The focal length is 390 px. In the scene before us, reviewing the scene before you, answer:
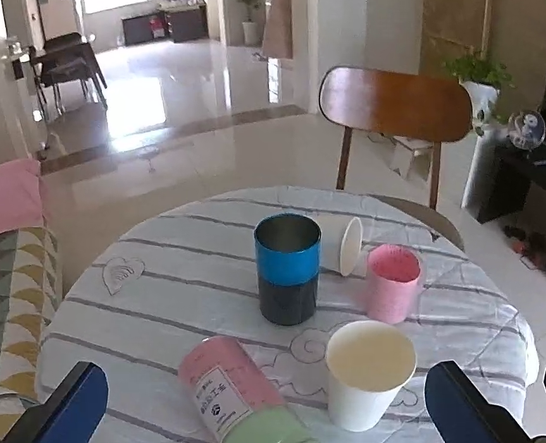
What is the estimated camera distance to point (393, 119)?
105.7 centimetres

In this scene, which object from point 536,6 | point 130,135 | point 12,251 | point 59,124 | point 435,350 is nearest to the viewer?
point 435,350

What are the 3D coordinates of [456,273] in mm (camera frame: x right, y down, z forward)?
(240, 64, 466)

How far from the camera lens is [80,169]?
240.0 centimetres

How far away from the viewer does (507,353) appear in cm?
35.7

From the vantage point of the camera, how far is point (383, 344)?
28.1 centimetres

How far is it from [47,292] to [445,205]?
5.941ft

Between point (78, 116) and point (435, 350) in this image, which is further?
point (78, 116)

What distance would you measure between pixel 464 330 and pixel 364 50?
2.92 m

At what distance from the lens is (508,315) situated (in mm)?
404

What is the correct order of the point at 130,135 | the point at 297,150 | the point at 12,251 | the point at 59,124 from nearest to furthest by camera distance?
the point at 12,251, the point at 297,150, the point at 130,135, the point at 59,124

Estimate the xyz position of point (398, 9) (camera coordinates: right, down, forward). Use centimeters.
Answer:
(89.7, -153.1, 238.5)

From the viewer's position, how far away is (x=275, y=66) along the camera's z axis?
13.424ft

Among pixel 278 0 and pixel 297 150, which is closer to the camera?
pixel 297 150

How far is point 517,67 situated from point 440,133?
111.1 centimetres

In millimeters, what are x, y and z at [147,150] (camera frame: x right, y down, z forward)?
(-862, -505, 2576)

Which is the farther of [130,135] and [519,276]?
[130,135]

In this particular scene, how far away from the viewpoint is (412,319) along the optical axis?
0.41 metres

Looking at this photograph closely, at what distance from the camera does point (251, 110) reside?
312.2 cm

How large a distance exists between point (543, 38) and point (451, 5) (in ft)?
1.95

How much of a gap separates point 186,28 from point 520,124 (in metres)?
5.35

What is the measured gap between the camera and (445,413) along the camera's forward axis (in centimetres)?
8.8

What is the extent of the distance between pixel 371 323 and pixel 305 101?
293.7 cm
